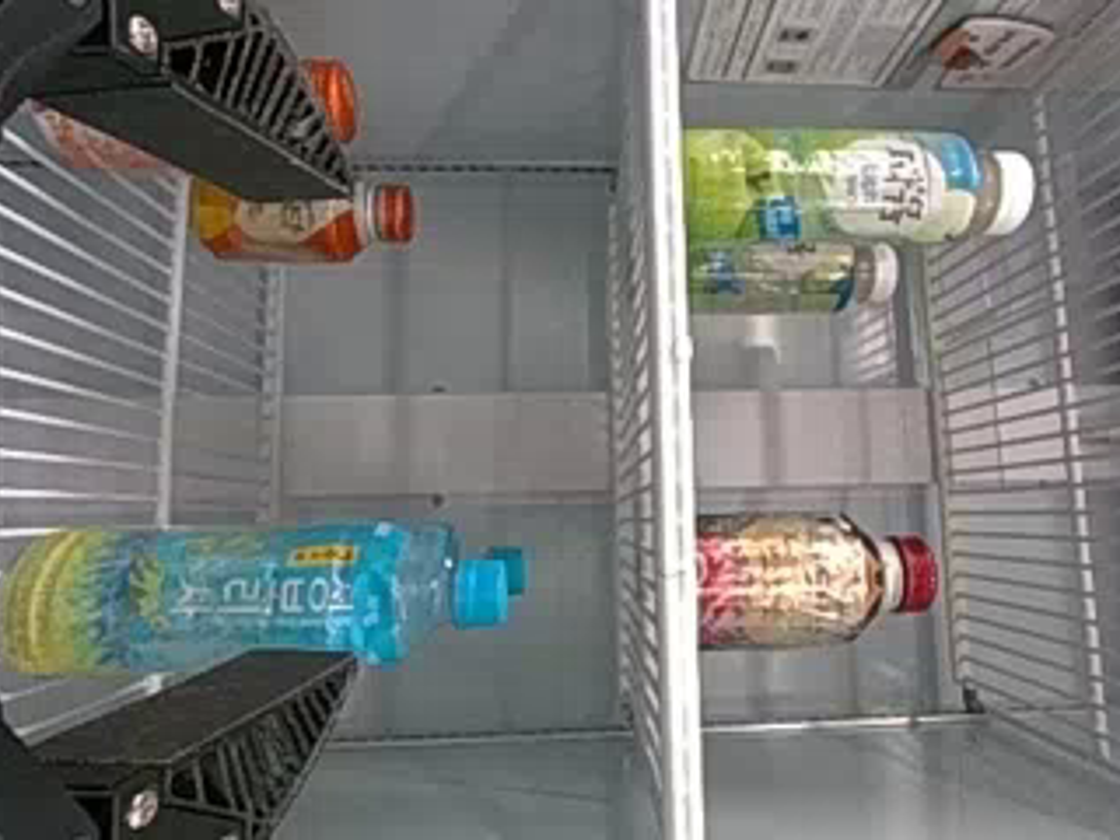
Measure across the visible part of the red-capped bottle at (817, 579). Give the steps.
Real span ≈ 5.9 cm
Edge pixels: (817, 516), (817, 642)
Span in pixels = 642 − 516 = 126 px
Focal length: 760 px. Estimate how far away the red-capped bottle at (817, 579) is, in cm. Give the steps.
Depth = focal length × real span / span in pixels = 760 × 5.9 / 126 = 35.6 cm
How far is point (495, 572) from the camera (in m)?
0.348
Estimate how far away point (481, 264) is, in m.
0.664
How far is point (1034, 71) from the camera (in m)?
0.506
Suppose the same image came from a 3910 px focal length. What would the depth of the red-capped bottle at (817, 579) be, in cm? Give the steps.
Depth = focal length × real span / span in pixels = 3910 × 5.9 / 126 = 183.1 cm
